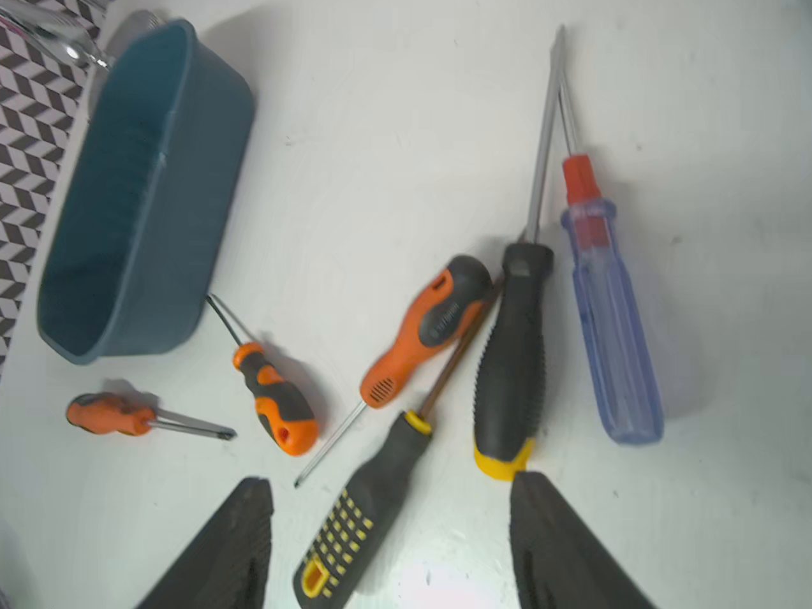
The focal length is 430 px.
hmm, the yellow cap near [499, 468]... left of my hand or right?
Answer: right
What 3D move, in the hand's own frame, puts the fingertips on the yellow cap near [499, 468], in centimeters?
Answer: right 4.7 cm, down 5.3 cm and forward 4.6 cm
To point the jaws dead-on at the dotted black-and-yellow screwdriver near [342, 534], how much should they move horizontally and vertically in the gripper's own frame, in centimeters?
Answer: left 1.3 cm and down 10.3 cm
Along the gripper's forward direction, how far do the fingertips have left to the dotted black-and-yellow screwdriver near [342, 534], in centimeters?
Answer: 5.3 cm
